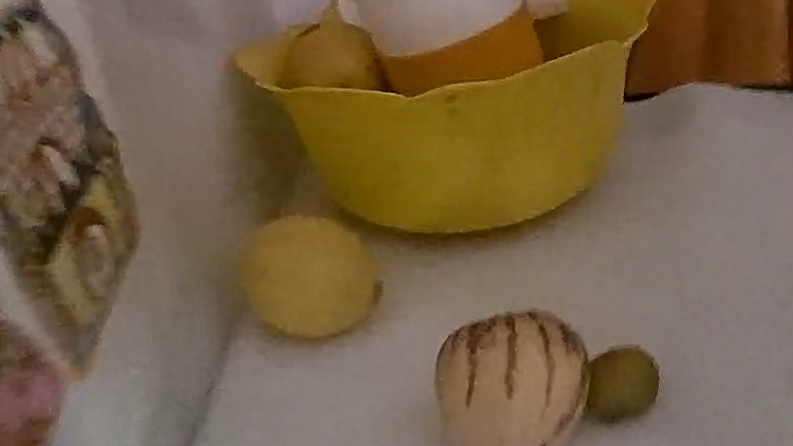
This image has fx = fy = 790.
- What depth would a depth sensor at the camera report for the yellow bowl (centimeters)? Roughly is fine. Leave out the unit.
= 34
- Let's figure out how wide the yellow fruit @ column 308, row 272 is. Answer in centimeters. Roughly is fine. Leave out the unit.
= 5
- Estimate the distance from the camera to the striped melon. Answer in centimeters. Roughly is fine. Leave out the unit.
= 25
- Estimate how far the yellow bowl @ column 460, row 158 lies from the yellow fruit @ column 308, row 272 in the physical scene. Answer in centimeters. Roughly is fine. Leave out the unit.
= 8
